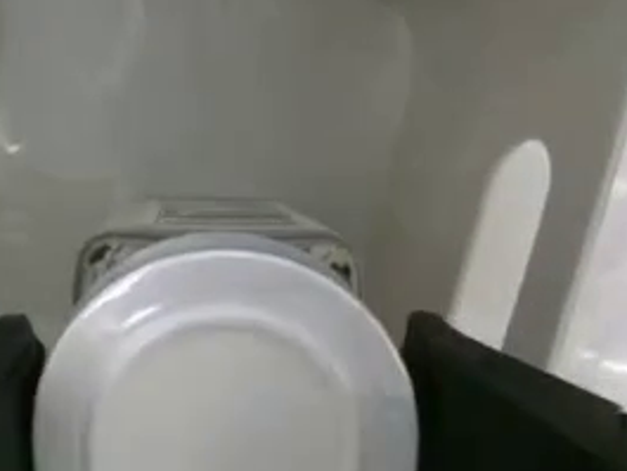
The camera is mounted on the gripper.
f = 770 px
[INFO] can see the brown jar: no
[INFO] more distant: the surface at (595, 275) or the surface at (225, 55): the surface at (595, 275)
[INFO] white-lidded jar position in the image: (225, 424)
